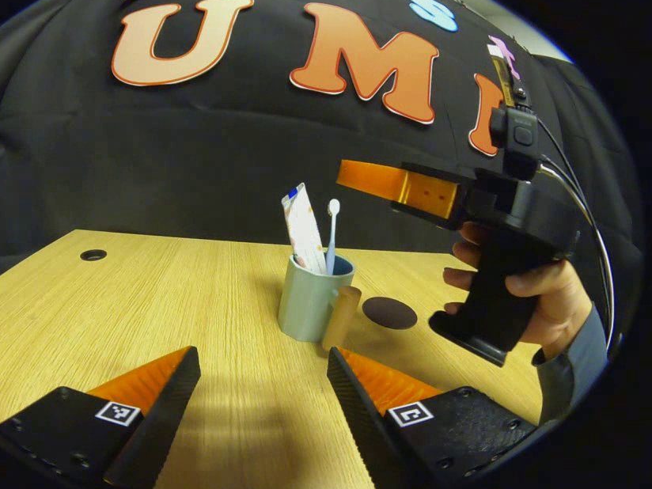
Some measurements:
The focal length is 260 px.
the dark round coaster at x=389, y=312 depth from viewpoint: 0.383 metres
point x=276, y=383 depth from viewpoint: 0.211 metres
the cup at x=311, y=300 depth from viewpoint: 0.263 metres
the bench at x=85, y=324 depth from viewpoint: 0.182 metres
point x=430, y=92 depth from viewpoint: 0.511 metres
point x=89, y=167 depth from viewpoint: 0.334 metres
